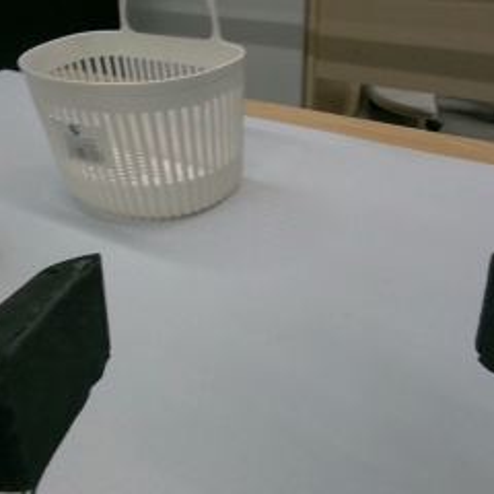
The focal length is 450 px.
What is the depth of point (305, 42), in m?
1.43
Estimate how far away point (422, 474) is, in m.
0.18
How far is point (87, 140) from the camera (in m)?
0.28
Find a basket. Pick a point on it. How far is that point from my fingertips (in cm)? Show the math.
Where the fingertips would meet: at (289, 272), depth ≈ 11.2 cm
Basket: at (138, 91), depth ≈ 25.8 cm
Ahead = object depth - fingertip depth = 25.8 - 11.2 = 14.6 cm
Right of the fingertips ≈ -7.5 cm
Down from the fingertips ≈ -9.6 cm
Total distance = √(ahead² + right² + down²) = √(14.6² + (-7.5)² + (-9.6)²) = 19.0 cm
